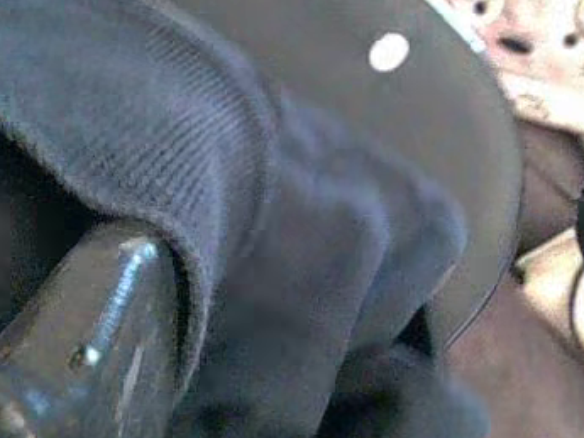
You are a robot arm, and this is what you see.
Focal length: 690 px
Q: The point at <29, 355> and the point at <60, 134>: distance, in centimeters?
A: Around 3.8 centimeters.
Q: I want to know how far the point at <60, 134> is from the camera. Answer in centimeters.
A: Looks like 9.0 centimeters.
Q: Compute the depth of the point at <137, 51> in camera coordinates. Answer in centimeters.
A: Around 12.0 centimeters.
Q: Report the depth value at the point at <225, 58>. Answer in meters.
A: It's roughly 0.137 meters from the lens.
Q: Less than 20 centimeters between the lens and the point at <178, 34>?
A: yes
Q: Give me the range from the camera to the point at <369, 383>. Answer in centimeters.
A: Approximately 24.3 centimeters.
